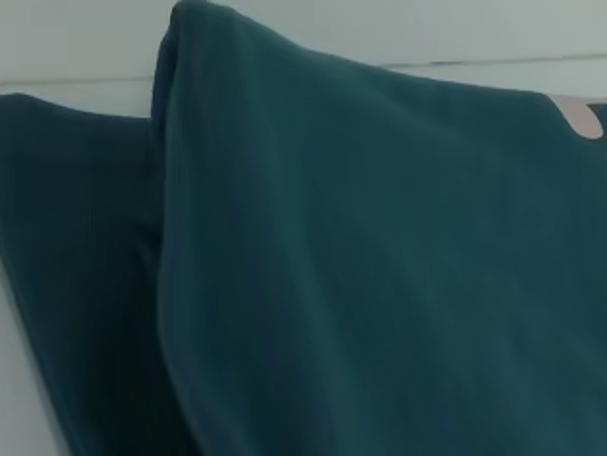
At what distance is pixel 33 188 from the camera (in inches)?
11.98

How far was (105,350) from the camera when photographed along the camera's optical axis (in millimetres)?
272

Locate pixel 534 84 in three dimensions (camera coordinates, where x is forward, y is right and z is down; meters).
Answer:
(0.441, 0.083, -0.052)

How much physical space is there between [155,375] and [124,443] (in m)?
0.022

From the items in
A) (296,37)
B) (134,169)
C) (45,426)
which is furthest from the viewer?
(296,37)

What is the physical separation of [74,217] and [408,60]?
166 mm

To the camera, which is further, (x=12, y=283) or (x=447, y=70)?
(x=447, y=70)

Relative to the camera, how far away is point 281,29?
41.2cm

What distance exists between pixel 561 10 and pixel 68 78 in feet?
0.755

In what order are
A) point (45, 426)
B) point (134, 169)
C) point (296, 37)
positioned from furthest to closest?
point (296, 37), point (134, 169), point (45, 426)

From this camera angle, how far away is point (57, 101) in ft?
1.114

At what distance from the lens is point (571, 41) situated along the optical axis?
47.7 centimetres

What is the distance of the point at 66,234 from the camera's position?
29.5 cm

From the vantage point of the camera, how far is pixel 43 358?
0.264 meters

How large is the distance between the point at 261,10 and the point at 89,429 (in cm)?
20.7

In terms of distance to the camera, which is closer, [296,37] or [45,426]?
[45,426]

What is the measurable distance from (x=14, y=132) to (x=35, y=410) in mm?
92

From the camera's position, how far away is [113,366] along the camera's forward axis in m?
0.269

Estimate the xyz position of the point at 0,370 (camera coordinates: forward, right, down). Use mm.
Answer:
(261, -68, 32)

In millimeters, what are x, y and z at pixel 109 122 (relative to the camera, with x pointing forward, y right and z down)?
(333, -55, -30)

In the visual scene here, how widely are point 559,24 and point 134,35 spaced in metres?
0.189

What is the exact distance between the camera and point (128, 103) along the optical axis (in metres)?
0.351
